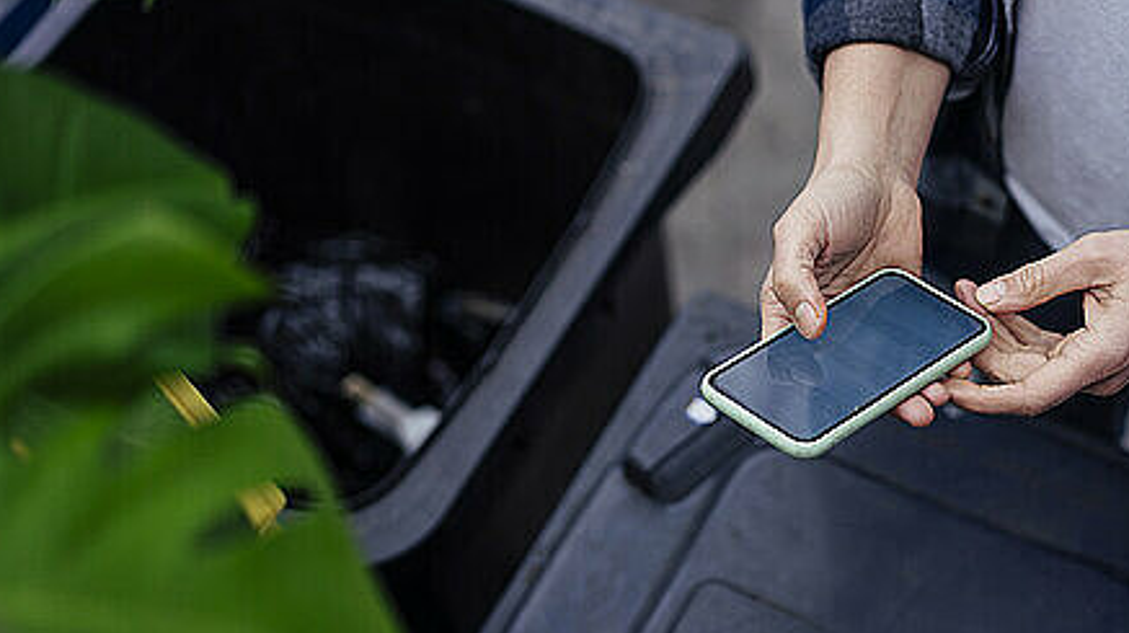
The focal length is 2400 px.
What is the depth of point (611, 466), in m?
1.393
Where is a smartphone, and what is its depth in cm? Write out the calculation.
Location: (846, 363)
Edge pixels: (724, 414), (972, 311)
Apparent span = sqrt((972 - 724)^2 + (414 - 311)^2) = 269 px
Physical span: about 14.5 cm
Distance = focal length * physical span / apparent span = 2400 * 14.5 / 269 = 129.4 cm
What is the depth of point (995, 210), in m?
1.480
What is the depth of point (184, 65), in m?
1.778
